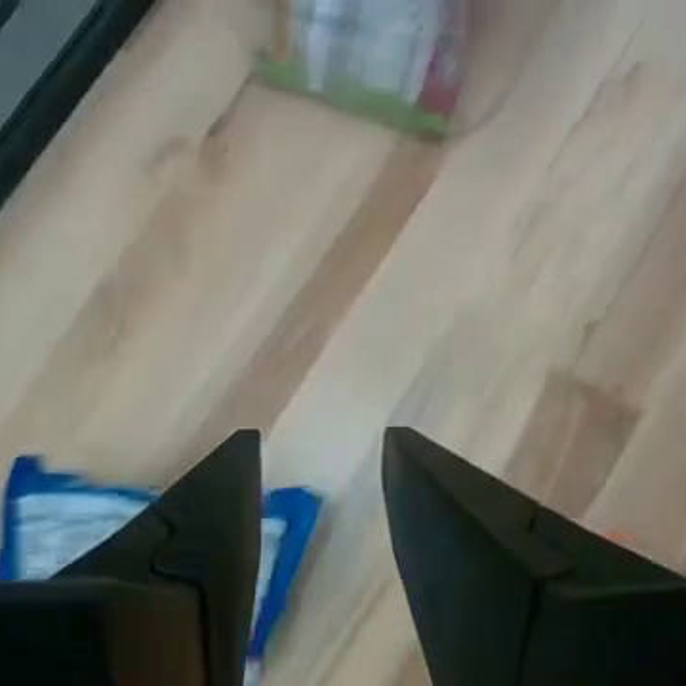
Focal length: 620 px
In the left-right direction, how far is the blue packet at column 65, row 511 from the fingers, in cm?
10.1 cm left

